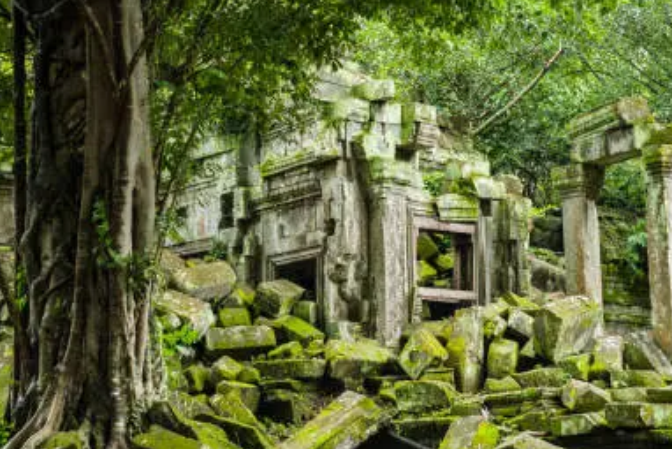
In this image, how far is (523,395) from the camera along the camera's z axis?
393 inches

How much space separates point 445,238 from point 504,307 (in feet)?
10.0

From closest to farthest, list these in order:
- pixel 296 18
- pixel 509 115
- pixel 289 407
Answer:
pixel 296 18 → pixel 289 407 → pixel 509 115

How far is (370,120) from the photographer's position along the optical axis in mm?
13342

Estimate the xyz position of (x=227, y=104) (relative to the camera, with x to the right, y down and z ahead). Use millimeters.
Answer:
(-904, -999, 8267)

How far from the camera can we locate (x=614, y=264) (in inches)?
738

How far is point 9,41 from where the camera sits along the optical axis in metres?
8.29

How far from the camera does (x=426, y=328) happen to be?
1260 cm

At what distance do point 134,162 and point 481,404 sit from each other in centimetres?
537

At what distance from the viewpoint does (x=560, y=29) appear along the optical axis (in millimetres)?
19841

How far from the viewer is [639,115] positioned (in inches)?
501

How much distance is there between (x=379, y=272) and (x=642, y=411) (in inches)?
205

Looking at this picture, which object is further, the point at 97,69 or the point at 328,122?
the point at 328,122

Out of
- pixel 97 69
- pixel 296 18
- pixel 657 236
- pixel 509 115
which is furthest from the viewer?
pixel 509 115

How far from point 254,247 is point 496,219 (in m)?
3.69

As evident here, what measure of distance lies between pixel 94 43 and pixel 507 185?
10538mm

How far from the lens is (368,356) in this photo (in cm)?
1130

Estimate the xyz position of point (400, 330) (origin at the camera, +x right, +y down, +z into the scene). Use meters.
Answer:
(0.85, 1.40, 12.93)

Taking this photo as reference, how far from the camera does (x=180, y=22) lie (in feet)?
26.8

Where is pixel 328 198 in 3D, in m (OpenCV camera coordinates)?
(-0.11, -0.36, 13.31)

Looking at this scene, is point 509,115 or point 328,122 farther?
point 509,115

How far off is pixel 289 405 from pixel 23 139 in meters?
4.83

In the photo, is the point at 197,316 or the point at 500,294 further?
the point at 500,294
